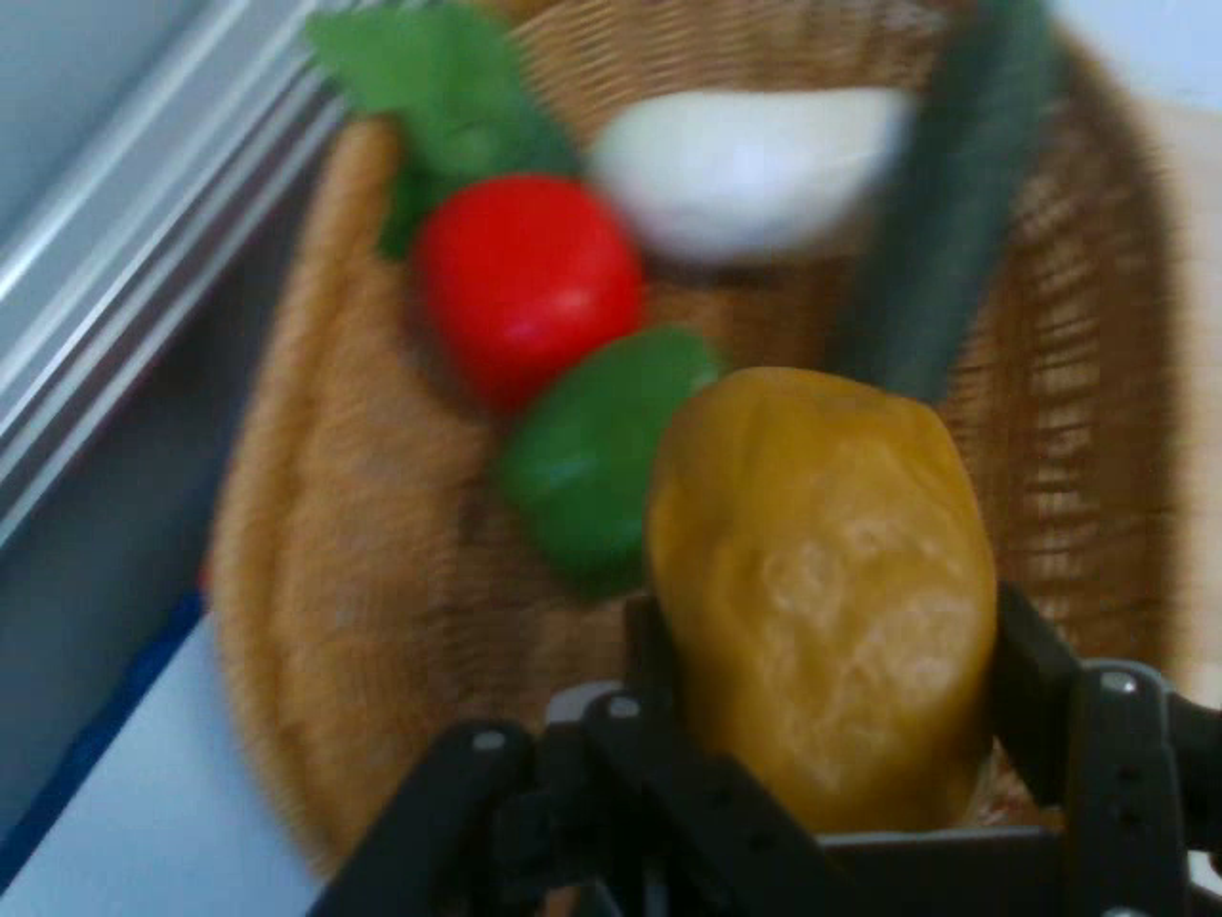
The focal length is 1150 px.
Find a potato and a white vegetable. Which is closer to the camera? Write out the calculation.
Potato: pixel (823, 595), depth ≈ 15.5 cm
White vegetable: pixel (747, 172), depth ≈ 36.6 cm
Depths: 15.5 < 36.6
Closer to the camera: potato
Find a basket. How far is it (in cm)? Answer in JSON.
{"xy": [365, 572], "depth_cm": 35.7}
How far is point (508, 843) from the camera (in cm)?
12.6
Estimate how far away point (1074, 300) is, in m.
0.377
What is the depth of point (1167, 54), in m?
0.443
